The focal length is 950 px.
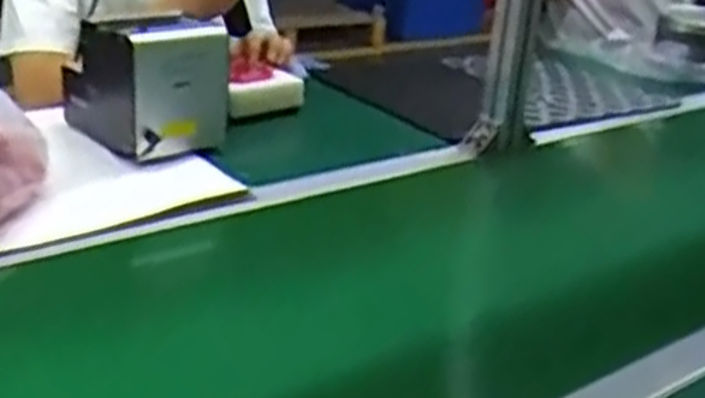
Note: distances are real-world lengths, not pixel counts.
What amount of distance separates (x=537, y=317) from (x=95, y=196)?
646mm

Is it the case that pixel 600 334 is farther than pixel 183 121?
Yes

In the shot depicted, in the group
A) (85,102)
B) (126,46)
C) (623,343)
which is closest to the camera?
(126,46)

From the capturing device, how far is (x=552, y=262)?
129.9 centimetres

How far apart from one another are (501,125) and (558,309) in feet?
1.031

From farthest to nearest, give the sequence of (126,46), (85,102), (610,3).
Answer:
(610,3), (85,102), (126,46)

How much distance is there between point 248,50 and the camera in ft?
4.315

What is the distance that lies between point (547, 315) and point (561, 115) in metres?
0.288

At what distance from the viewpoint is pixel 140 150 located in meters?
1.058

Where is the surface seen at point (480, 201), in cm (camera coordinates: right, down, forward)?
(17.5, 0.4, 129.5)

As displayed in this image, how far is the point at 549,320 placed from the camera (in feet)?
4.433

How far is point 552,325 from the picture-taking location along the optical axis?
4.441 ft

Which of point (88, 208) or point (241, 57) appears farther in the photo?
point (241, 57)

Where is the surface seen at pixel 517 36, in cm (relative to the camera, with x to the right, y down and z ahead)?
(19.4, -19.1, 111.3)

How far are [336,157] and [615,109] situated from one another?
0.428 metres

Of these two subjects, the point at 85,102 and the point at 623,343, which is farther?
the point at 623,343

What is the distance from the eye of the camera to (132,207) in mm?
1067

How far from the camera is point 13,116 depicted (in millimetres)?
961

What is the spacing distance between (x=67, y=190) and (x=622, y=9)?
1.406 meters

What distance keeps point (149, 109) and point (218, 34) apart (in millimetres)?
114

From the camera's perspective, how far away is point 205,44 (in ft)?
3.527

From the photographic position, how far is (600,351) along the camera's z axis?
52.23 inches

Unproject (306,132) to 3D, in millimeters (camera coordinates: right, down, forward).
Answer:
(-63, -91, 1306)
